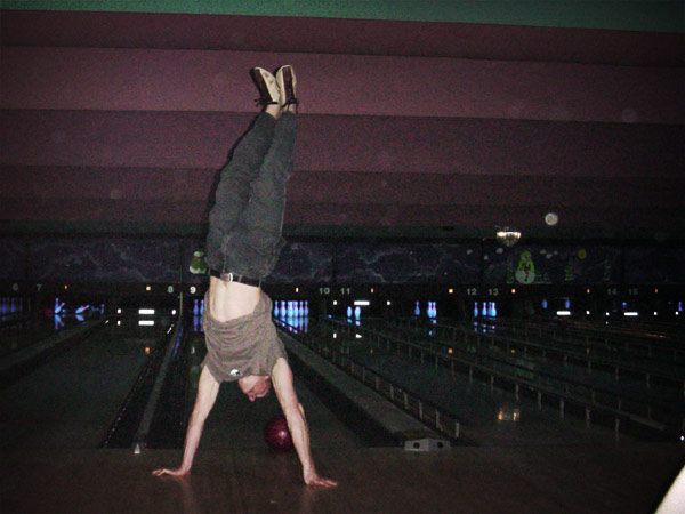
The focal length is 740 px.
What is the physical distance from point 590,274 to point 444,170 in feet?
35.6

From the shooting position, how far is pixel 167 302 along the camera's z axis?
18.8 meters

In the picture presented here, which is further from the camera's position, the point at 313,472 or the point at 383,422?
the point at 383,422

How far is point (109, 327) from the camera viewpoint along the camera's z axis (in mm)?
15664

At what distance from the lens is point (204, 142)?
784 cm

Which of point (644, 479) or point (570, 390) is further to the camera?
point (570, 390)

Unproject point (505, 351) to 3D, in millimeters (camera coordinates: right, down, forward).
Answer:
(2702, 1564, 12359)

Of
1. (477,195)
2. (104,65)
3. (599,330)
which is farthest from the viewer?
(599,330)

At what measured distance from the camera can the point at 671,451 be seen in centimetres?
460

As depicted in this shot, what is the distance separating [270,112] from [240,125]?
412 cm

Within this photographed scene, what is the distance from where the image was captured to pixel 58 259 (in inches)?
638

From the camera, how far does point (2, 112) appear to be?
700cm

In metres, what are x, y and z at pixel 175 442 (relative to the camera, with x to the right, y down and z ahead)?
(-1.37, 1.52, 6.09)

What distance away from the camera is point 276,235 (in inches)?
133

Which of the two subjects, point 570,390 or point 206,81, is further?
point 570,390

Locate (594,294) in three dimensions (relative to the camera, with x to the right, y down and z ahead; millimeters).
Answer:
(6088, 897, 18000)

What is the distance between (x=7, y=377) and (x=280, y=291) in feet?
29.1

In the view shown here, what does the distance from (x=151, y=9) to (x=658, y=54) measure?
3.96 m

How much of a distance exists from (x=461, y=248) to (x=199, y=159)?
425 inches

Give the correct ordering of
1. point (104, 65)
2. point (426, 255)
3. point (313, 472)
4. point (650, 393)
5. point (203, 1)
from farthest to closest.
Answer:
point (426, 255)
point (650, 393)
point (104, 65)
point (203, 1)
point (313, 472)

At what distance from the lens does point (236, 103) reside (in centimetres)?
648

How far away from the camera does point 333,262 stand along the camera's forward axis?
57.2 ft

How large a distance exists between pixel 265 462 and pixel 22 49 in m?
4.17
